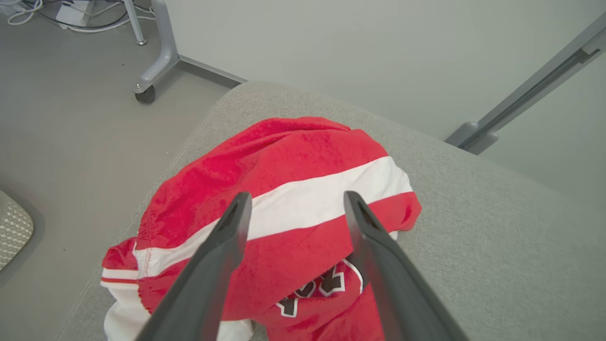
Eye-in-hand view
**Question:** Measure pixel (533, 145) to pixel (58, 50), straight line. Answer in metres. Leave out the unit.
**Answer:** 1.564

**Question:** How far is pixel (399, 128) from where the picture was taken? Answer in metres. Leave out the unit.
**Answer:** 0.376

**Question:** Determine the distance from pixel (304, 158) to pixel (92, 250). Answer in metres. Leave out the unit.
**Answer:** 0.624

**Question:** Checking: how far is pixel (92, 250) from my camera right now? Answer in metres. Leave out the unit.
**Answer:** 0.518

**Question:** Given pixel (58, 50) and pixel (533, 145), return the one farther from the camera.
**Answer:** pixel (58, 50)

